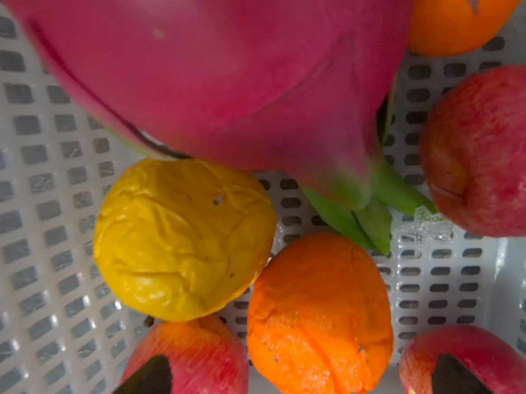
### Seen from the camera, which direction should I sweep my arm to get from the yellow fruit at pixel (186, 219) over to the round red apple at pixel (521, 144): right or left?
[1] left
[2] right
[2] right

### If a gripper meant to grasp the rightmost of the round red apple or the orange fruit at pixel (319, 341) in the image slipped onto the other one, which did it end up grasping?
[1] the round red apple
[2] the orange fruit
[2] the orange fruit

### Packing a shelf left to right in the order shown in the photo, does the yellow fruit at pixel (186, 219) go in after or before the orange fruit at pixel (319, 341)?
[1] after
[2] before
[2] before

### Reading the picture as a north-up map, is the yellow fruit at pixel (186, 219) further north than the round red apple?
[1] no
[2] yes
[1] no

